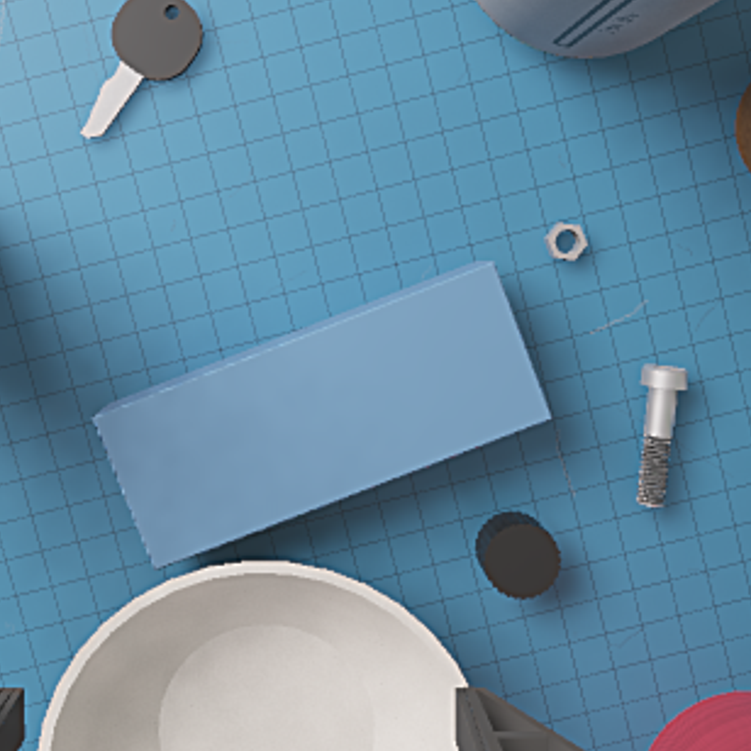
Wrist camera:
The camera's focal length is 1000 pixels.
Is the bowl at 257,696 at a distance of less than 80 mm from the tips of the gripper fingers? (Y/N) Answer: N
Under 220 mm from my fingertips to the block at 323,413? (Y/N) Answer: Y
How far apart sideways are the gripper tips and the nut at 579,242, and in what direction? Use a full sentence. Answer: The arm's lateral step to align the jaws with the nut at 579,242 is 87 mm to the right.
